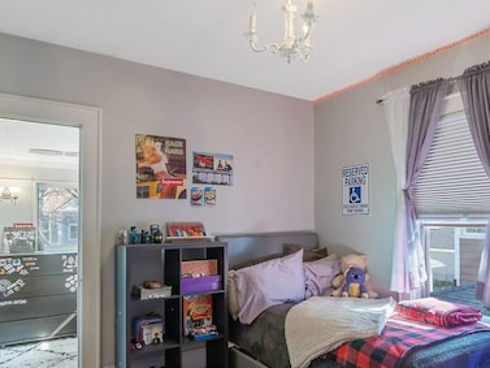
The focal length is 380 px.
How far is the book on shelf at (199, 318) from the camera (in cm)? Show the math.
Opposite edges: (199, 294), (199, 335)
Actual size ~ 33.4 cm
Size in pixels = 335 - 294 = 41 px
Depth = focal length * actual size / size in pixels = 380 * 33.4 / 41 = 309.6 cm
